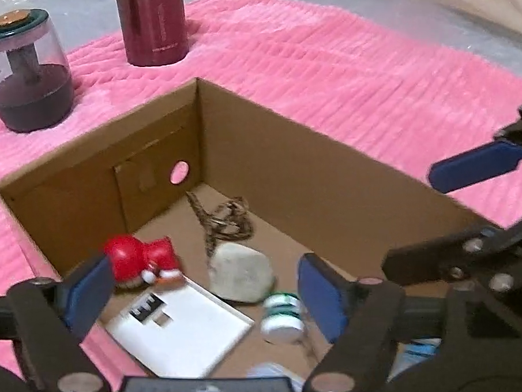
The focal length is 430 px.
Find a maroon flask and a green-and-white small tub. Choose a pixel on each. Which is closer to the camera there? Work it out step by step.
Maroon flask: pixel (152, 7), depth ≈ 66.3 cm
Green-and-white small tub: pixel (282, 313), depth ≈ 30.9 cm
Comparison: 30.9 < 66.3
Closer to the camera: green-and-white small tub
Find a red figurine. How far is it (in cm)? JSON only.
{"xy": [141, 258], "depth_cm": 34.7}
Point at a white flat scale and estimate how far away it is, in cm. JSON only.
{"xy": [184, 327], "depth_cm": 33.1}
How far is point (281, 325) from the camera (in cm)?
30.2
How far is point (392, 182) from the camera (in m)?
0.29
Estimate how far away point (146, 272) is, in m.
0.34
